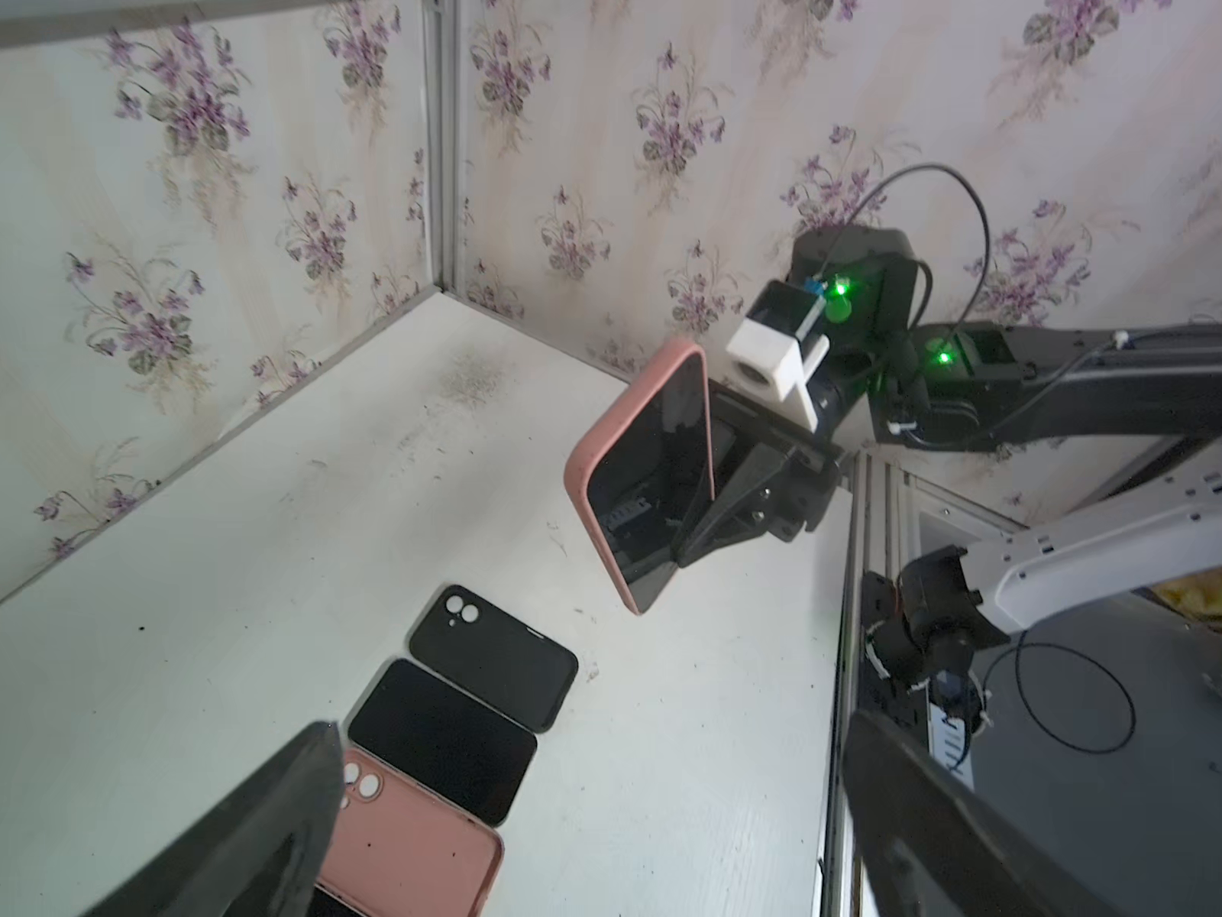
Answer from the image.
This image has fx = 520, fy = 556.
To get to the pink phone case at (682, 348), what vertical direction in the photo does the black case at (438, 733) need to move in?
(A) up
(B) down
A
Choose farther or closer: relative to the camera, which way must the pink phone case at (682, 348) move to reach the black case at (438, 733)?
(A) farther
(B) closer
A
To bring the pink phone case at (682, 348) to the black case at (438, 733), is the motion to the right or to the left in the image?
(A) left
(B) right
A
